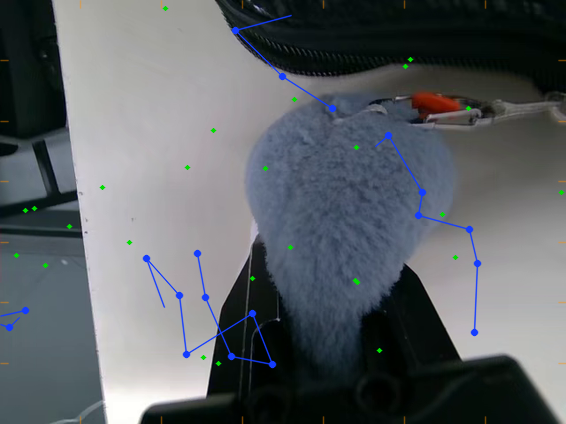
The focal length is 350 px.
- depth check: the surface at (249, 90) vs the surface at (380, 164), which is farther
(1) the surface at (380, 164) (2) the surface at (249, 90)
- (2)
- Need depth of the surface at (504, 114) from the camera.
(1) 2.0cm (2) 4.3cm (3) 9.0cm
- (3)
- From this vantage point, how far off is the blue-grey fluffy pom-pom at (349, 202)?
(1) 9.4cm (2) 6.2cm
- (2)
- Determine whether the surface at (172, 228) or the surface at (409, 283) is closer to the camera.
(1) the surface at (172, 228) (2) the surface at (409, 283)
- (2)
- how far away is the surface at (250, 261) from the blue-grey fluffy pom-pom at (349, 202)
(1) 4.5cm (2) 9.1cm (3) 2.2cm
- (3)
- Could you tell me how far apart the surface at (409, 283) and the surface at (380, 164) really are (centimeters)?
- 2.2cm.
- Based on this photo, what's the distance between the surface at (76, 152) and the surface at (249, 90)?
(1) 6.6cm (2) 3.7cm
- (1)
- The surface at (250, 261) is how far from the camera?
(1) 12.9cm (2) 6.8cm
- (2)
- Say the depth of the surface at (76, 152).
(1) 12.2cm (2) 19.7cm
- (1)
